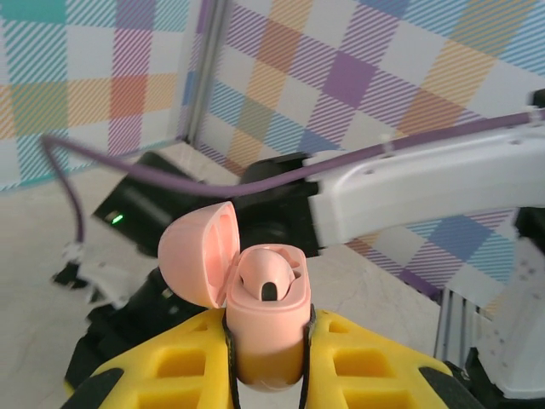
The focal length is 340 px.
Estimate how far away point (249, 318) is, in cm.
7.1
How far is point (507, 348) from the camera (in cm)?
34.2
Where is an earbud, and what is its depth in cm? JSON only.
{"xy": [267, 276], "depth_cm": 7.5}
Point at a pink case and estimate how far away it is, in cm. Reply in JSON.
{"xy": [203, 267], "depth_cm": 7.9}
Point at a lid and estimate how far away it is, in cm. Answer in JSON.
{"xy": [199, 246], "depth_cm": 7.9}
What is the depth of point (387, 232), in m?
0.759
